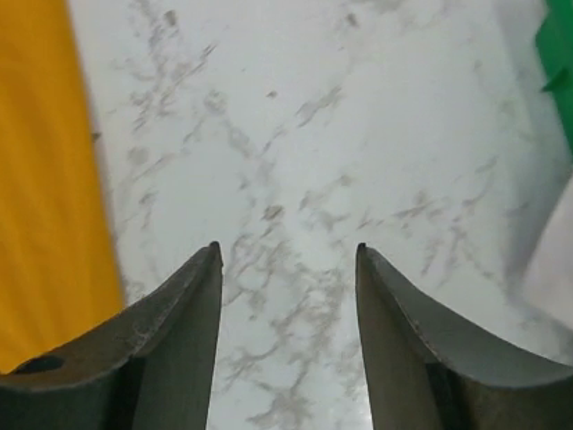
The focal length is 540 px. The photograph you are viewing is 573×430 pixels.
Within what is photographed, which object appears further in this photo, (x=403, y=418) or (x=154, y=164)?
(x=154, y=164)

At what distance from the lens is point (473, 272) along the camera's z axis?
1.060 ft

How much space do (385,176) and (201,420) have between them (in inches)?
9.54

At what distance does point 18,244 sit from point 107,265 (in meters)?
0.057

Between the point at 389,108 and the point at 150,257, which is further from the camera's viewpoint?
the point at 389,108

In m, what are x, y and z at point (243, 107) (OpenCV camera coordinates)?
(-0.028, -0.072, 0.358)

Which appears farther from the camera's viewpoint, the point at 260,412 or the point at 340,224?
the point at 340,224

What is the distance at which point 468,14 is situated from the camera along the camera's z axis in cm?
37.4

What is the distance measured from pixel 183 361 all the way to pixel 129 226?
0.248m

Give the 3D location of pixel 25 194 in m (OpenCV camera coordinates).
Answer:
(-0.162, -0.013, 0.338)

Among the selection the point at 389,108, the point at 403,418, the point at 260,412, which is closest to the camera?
the point at 403,418

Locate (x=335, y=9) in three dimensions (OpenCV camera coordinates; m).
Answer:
(0.035, -0.147, 0.378)

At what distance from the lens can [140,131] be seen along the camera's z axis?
1.164 feet

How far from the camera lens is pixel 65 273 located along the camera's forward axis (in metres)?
0.323

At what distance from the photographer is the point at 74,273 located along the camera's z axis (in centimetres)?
32.3

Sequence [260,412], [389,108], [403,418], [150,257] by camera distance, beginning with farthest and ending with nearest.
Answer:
[389,108], [150,257], [260,412], [403,418]

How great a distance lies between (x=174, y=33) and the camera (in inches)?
14.78

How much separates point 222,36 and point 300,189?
12.5 cm

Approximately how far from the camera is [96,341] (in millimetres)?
88

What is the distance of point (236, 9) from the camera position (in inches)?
14.95

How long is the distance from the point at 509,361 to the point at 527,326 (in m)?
0.265

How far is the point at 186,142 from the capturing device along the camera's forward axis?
352mm

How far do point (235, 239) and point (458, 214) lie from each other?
13.8cm
